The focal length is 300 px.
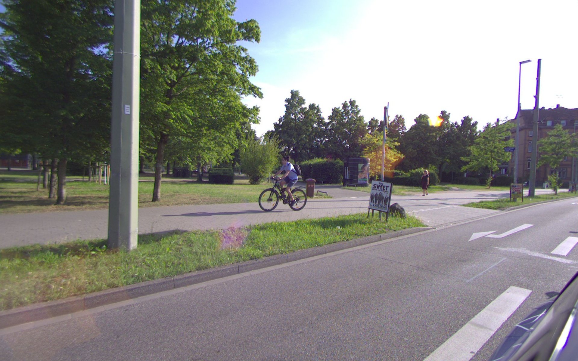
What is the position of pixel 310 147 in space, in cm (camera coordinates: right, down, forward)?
(419, -473, 4941)

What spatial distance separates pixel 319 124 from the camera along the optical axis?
5402 cm

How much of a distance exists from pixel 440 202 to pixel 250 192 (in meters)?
9.95

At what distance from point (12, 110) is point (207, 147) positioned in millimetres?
7061

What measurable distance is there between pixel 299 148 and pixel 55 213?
39.0 m

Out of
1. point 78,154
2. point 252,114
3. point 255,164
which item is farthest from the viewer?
point 255,164

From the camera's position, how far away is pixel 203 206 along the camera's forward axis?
987 cm

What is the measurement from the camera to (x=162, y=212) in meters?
8.35

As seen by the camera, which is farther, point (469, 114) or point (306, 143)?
point (469, 114)

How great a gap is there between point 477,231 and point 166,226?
8.35 m

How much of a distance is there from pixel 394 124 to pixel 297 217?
49886 millimetres

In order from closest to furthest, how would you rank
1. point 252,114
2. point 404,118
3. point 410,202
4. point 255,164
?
1. point 252,114
2. point 410,202
3. point 255,164
4. point 404,118

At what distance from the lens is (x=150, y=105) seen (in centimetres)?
884

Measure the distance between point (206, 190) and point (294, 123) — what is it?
107 feet

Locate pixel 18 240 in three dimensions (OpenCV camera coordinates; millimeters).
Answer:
(-4587, 1053, 5138)

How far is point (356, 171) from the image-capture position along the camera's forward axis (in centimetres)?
2749

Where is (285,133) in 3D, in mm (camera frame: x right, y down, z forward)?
(66, -6378, 45778)

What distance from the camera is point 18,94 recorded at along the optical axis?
903 cm

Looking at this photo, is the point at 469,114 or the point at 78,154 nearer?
the point at 78,154

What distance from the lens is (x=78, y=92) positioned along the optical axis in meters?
8.86

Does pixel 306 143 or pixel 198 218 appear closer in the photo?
pixel 198 218

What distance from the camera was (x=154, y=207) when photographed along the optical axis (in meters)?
9.33

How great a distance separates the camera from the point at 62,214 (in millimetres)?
7559
